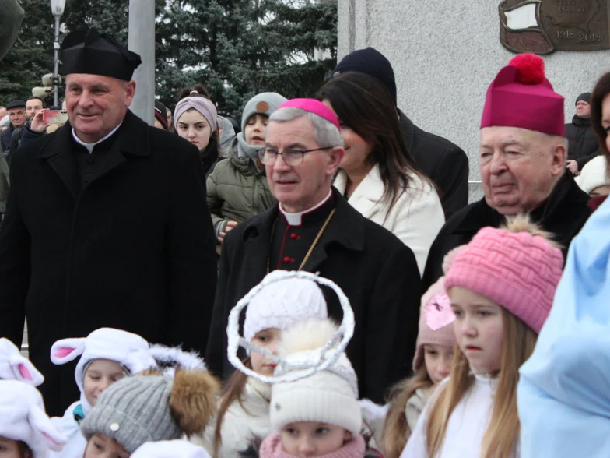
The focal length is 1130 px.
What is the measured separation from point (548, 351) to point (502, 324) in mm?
416

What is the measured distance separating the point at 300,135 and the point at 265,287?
2.16 ft

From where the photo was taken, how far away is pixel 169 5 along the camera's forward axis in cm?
2346

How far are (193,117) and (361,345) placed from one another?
4.11 meters

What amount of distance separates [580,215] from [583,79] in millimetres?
5482

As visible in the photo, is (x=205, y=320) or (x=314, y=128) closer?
(x=314, y=128)

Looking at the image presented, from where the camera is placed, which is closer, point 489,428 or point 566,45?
point 489,428

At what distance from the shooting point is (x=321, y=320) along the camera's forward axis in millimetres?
3255

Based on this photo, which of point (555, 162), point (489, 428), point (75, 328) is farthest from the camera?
point (75, 328)

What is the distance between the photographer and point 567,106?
28.8 ft

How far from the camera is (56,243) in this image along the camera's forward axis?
452 cm

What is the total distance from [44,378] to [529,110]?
88.4 inches

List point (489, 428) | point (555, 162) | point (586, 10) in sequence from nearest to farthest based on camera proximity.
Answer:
point (489, 428) → point (555, 162) → point (586, 10)

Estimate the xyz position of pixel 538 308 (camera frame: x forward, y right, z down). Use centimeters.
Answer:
(288, 60, 20)

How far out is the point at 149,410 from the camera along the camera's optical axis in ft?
11.1

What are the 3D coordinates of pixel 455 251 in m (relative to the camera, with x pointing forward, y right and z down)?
(3.14, 0.42, 0.06)

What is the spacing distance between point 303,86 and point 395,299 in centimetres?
1758

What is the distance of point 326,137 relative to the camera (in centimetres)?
380

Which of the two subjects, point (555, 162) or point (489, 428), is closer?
point (489, 428)

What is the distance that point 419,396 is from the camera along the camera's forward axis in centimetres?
329

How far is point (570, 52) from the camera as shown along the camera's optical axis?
8.62 m

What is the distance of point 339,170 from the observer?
451 centimetres

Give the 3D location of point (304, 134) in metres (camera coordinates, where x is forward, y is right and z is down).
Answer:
(3.77, 0.00, -0.32)
